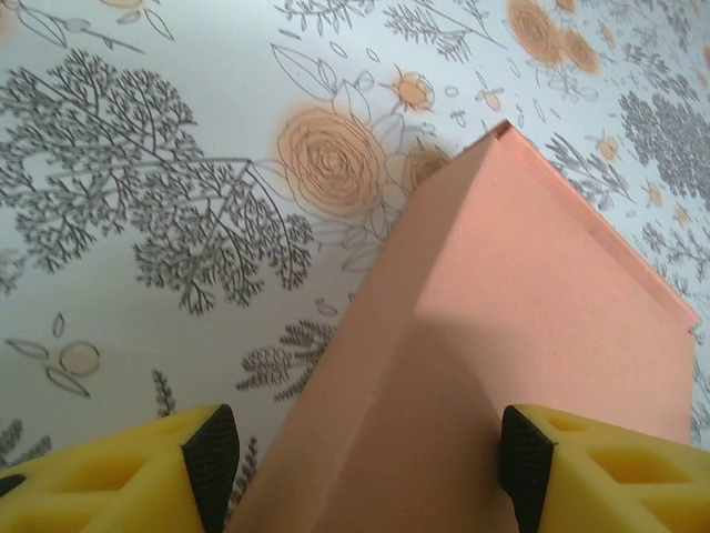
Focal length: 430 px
[request] What's the distance from my viewpoint to the point at x=595, y=161? In m, please.
[reply] Roughly 0.233 meters.
[request] Measure the straight-line distance from the point at x=595, y=161 to the point at x=428, y=78. In m, please.
[reply] Roughly 0.114 meters.
[request] So is the point at x=528, y=19 further from the camera than 0.11 meters, would you say? Write 1 for yes and 0 for no.
[reply] 1
[request] How far is the point at x=528, y=19 away from the point at x=591, y=345? In m, please.
[reply] Roughly 0.204 meters.
[request] The point at x=642, y=239 — depth? In m, please.
[reply] Roughly 0.235 meters.
[request] Length of the straight line joining the point at x=642, y=124 and the point at x=642, y=239? In m, please.
[reply] Roughly 0.092 meters.
